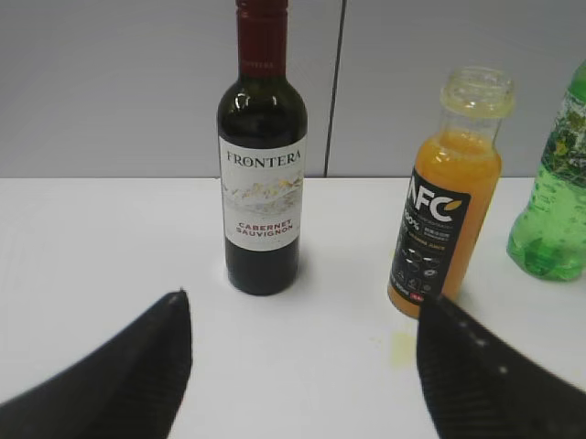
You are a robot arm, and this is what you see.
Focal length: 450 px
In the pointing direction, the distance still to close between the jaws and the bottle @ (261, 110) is 0.19 m.
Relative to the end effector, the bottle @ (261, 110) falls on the left.
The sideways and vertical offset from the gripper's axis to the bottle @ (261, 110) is 0.03 m left and 0.03 m up.
